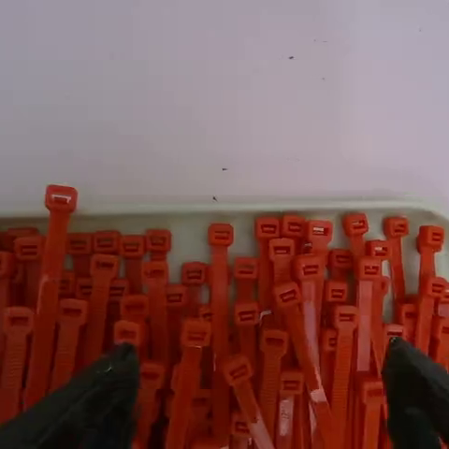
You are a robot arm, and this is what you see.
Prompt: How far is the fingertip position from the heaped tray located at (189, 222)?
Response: 6.6 cm

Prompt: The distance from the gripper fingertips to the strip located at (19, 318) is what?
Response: 8.2 cm

